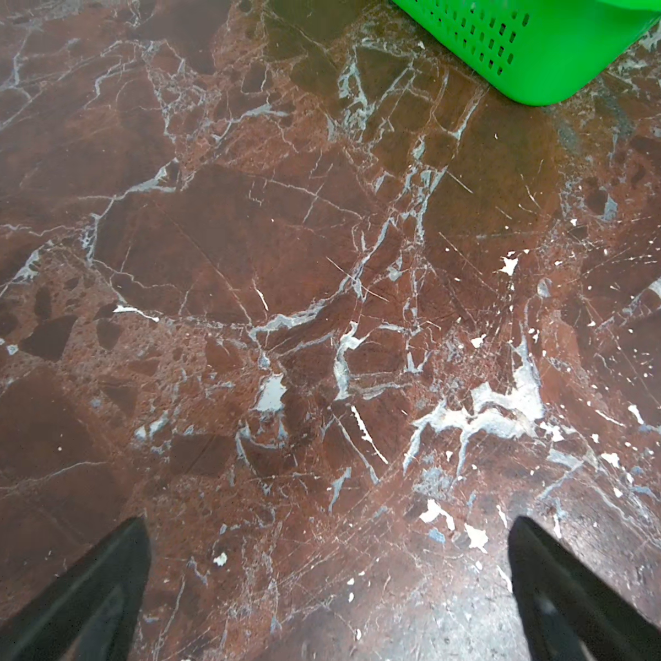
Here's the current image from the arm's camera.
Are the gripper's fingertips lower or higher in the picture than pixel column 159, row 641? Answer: The gripper's fingertips are higher in the picture.
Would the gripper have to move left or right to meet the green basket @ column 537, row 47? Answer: It's right for the green basket @ column 537, row 47.
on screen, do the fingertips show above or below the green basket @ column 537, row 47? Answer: In the photo, the fingertips are below the green basket @ column 537, row 47.
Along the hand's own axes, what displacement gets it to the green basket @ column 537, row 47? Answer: It's 11.9 cm to the right, 12.6 cm up and 18.7 cm forward in the gripper's frame.
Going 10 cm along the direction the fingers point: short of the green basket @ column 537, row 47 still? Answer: yes
